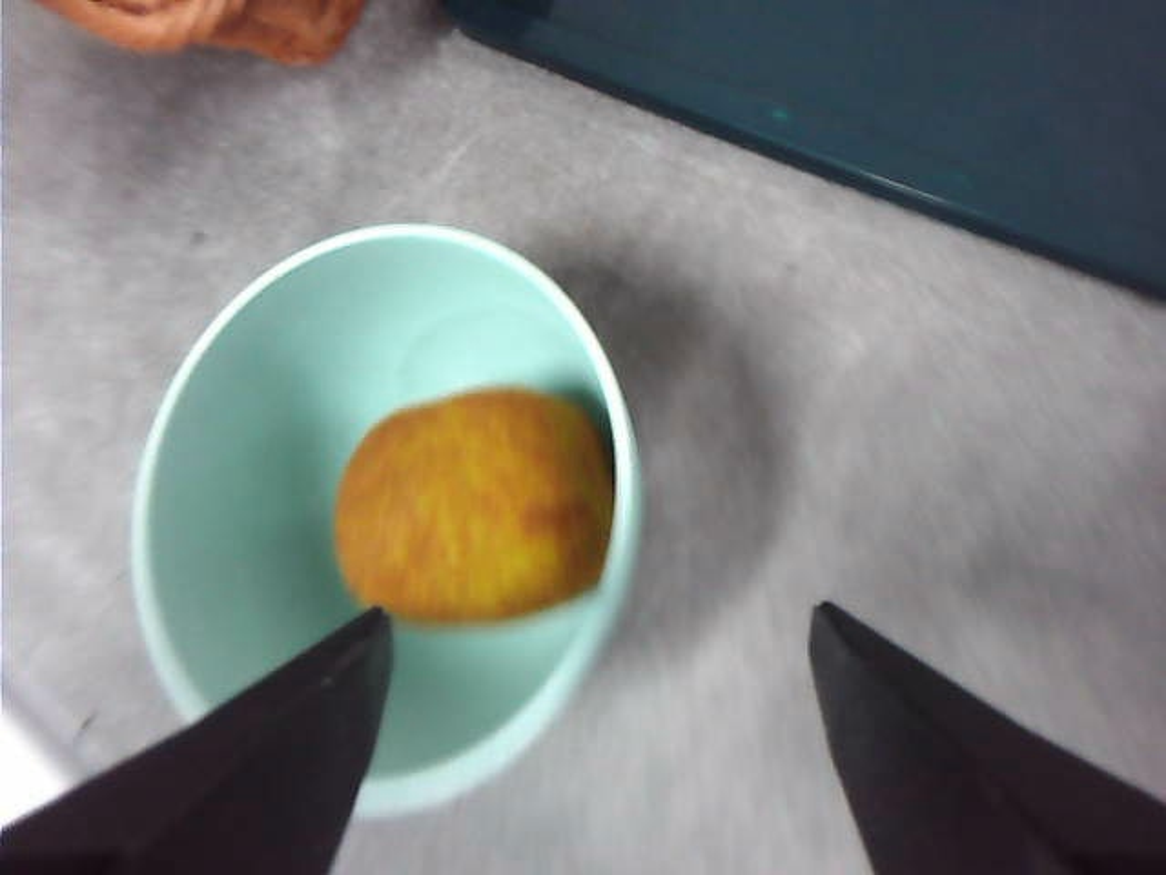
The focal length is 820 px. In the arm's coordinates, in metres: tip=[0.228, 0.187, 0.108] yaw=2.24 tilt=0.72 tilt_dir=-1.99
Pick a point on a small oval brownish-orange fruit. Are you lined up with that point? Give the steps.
Small oval brownish-orange fruit: pixel (476, 493)
Going straight down, the gripper lands at: (726, 640)
Gap right in the picture ≈ -0.044 m
Gap up in the picture ≈ 0.030 m
Picture right, in the arm's axes = (cos(yaw), sin(yaw)) = (cos(2.24), sin(2.24)) = (-0.620, 0.784)
Picture up, in the arm's axes = (-sin(yaw), cos(yaw)) = (-0.784, -0.620)
Move = gap right × picture right + gap up × picture up = -0.044 × (-0.620, 0.784) + 0.030 × (-0.784, -0.620) = (0.004, -0.053) m
Goal = tip + move = (0.228, 0.187) + (0.004, -0.053) = (0.232, 0.134) m
Distance to move = √(0.004² + (-0.053)²) = 0.053 m
Lined up (within 0.02 m)? 0.053 ≥ 0.02, so no
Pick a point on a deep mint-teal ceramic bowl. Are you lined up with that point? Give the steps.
Deep mint-teal ceramic bowl: pixel (390, 318)
Going straight down, the gripper lands at: (726, 640)
Gap right in the picture ≈ -0.078 m
Gap up in the picture ≈ 0.079 m
Picture right, in the arm's axes = (cos(yaw), sin(yaw)) = (cos(2.24), sin(2.24)) = (-0.620, 0.784)
Picture up, in the arm's axes = (-sin(yaw), cos(yaw)) = (-0.784, -0.620)
Move = gap right × picture right + gap up × picture up = -0.078 × (-0.620, 0.784) + 0.079 × (-0.784, -0.620) = (-0.014, -0.110) m
Goal = tip + move = (0.228, 0.187) + (-0.014, -0.110) = (0.214, 0.077) m
Distance to move = √((-0.014)² + (-0.110)²) = 0.111 m
Lined up (within 0.02 m)? 0.111 ≥ 0.02, so no
